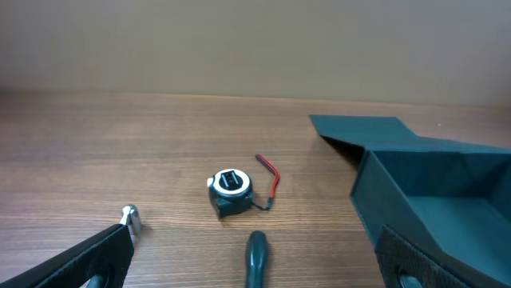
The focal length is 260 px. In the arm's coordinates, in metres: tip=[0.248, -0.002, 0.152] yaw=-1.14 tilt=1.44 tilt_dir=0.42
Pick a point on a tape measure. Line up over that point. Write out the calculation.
Tape measure: pixel (229, 184)
Spot straight below the gripper: below the picture
Error right in the picture: about -0.023 m
Error up in the picture: about 0.172 m
Picture right, in the arm's axes = (cos(yaw), sin(yaw)) = (cos(-1.14), sin(-1.14)) = (0.418, -0.909)
Picture up, in the arm's axes = (-sin(yaw), cos(yaw)) = (0.909, 0.418)
Move = error right * picture right + error up * picture up = -0.023 * (0.418, -0.909) + 0.172 * (0.909, 0.418) = (0.147, 0.093) m
Target = tip + move = (0.248, -0.002) + (0.147, 0.093) = (0.395, 0.091) m
Length of the move = sqrt(0.147^2 + 0.093^2) = 0.174 m
Lined up to begin with (within 0.02 m)? 0.174 >= 0.02, so no
